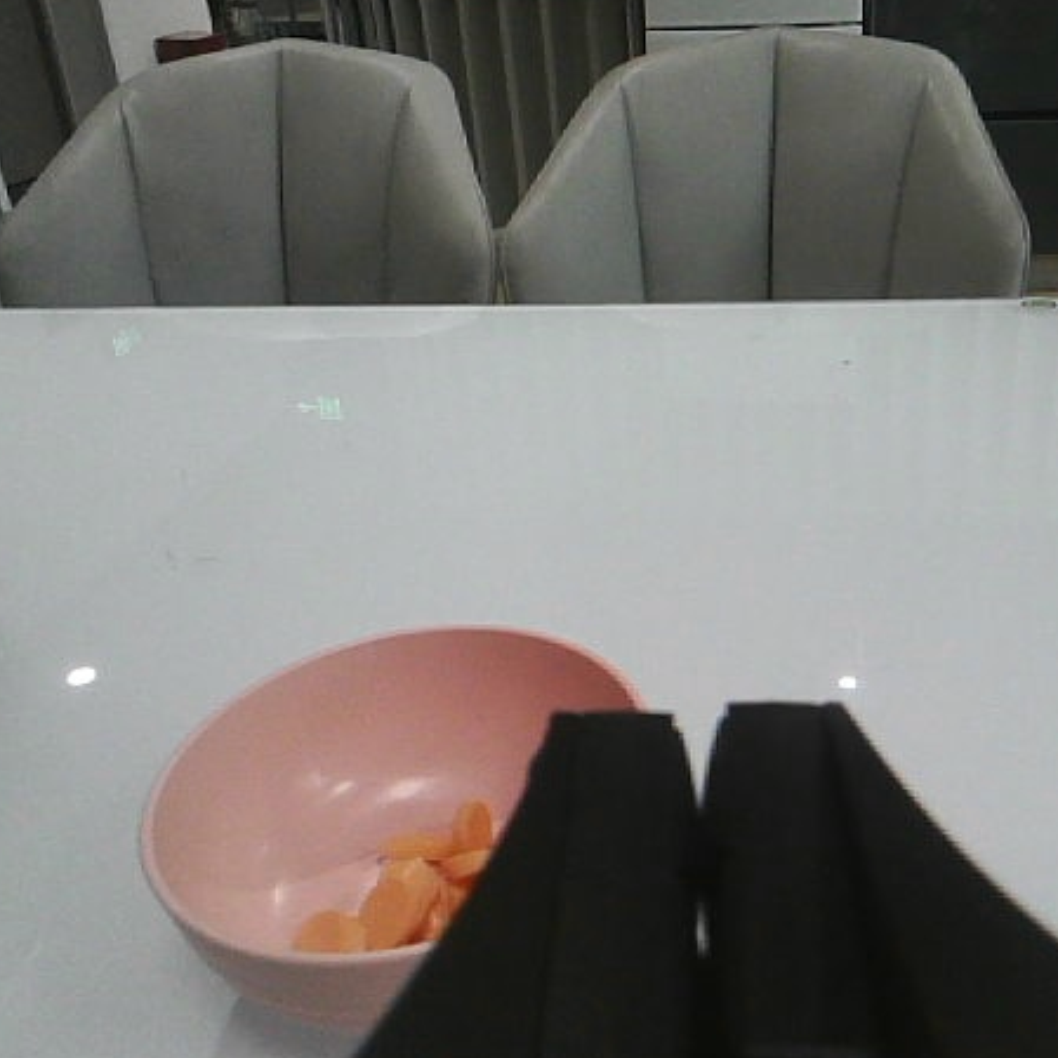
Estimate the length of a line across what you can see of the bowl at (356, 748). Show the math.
Real size: about 13.4 cm
Opposite edges: (211, 964), (491, 627)
Size in pixels = sqrt((491 - 211)^2 + (964 - 627)^2) = 438 px
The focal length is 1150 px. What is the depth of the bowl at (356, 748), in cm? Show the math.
Depth = focal length * real size / size in pixels = 1150 * 13.4 / 438 = 35.2 cm
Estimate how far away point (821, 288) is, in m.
1.101
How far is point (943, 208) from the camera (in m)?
1.011
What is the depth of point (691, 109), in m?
1.092
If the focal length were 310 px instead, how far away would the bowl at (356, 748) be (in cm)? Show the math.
Depth = focal length * real size / size in pixels = 310 * 13.4 / 438 = 9.5 cm
